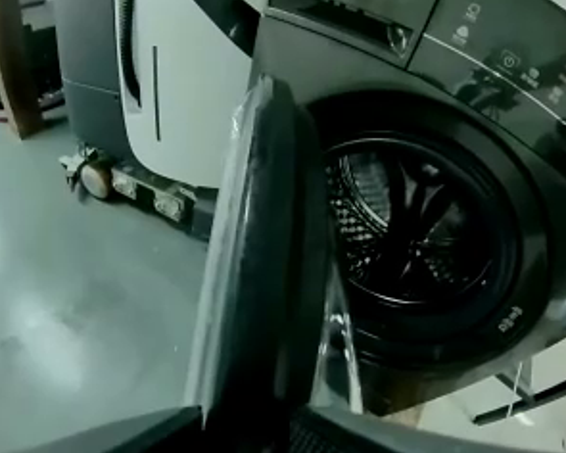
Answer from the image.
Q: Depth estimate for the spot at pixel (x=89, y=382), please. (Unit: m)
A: Maybe 0.556 m.
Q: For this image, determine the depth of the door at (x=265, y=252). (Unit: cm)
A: The door at (x=265, y=252) sits about 9.8 cm away.
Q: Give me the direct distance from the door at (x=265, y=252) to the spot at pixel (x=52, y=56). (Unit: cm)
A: I get 172.6 cm.
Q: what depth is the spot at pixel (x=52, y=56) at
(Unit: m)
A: It's 1.085 m away.
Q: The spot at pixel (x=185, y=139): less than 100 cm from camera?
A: yes
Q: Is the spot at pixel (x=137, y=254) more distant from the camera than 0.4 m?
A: yes
